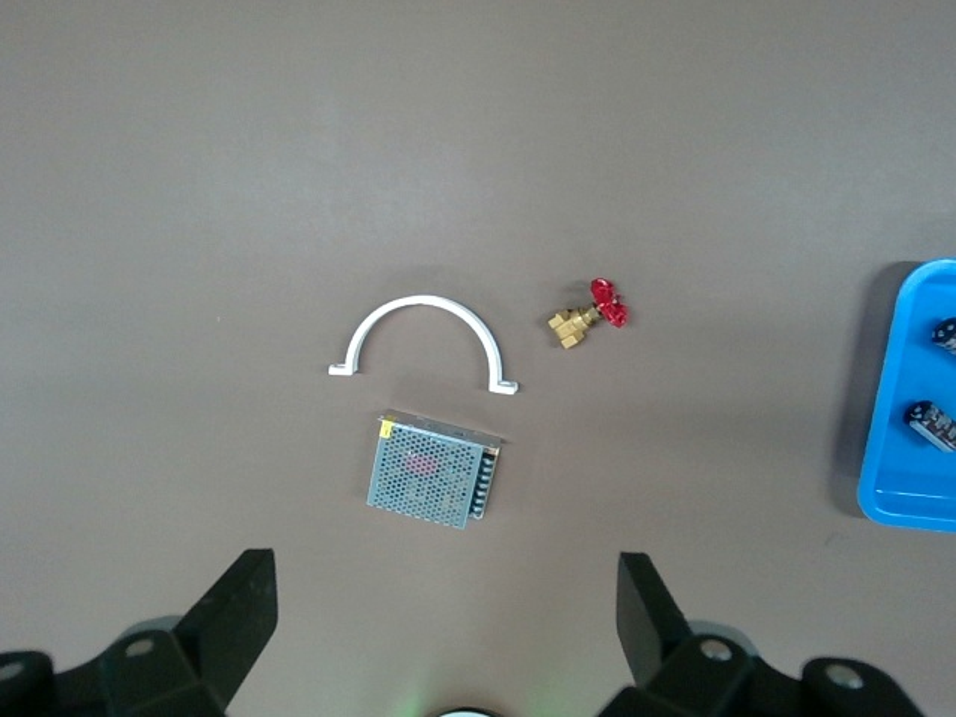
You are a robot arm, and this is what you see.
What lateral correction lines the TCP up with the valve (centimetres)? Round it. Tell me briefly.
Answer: Looks like 10 centimeters right.
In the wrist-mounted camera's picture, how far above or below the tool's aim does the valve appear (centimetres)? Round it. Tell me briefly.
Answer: Just 7 centimeters up.
